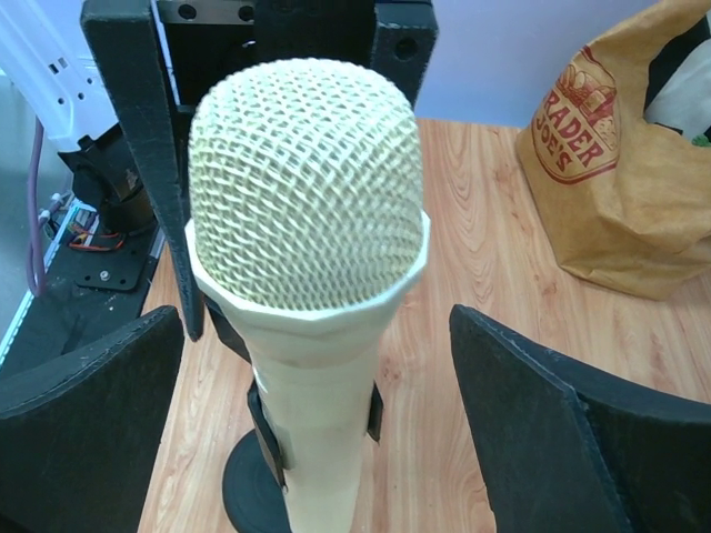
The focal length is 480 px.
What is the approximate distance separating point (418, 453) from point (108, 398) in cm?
40.9

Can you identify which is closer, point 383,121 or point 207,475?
point 383,121

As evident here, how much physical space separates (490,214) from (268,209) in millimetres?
595

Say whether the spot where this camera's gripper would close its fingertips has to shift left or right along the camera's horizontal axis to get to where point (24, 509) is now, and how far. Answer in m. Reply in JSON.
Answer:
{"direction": "left", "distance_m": 0.032}

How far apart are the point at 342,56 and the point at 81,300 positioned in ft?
1.502

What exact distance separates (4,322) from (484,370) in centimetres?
53.6

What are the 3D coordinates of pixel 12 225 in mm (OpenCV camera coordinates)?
(-413, -49, 541)

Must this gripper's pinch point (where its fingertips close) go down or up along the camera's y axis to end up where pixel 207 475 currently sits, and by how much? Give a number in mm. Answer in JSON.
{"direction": "down", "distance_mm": 173}

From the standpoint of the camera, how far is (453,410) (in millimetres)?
485

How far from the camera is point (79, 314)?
48.8 centimetres

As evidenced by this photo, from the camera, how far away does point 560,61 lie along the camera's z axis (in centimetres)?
70.2

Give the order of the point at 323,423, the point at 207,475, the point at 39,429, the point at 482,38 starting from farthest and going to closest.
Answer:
the point at 482,38
the point at 207,475
the point at 323,423
the point at 39,429

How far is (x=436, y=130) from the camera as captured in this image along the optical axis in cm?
71.6

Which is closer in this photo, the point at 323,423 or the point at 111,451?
the point at 111,451

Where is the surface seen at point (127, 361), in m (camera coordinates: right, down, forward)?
(-0.051, 0.021, 0.102)

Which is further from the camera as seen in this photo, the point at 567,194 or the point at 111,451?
the point at 567,194

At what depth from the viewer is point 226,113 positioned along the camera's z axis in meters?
0.075

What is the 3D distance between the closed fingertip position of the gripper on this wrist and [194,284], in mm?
55

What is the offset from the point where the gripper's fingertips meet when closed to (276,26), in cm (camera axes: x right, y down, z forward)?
(-0.9, -9.6, 0.4)

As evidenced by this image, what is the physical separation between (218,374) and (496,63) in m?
0.579

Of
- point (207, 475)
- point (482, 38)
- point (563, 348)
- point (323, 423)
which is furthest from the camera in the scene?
point (482, 38)

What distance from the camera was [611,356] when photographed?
539mm

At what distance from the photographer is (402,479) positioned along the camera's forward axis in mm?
443

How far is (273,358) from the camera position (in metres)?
0.101

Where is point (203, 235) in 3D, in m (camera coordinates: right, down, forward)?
(-0.028, -0.006, 0.085)

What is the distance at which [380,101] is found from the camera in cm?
7.7

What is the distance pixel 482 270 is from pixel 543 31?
35.2cm
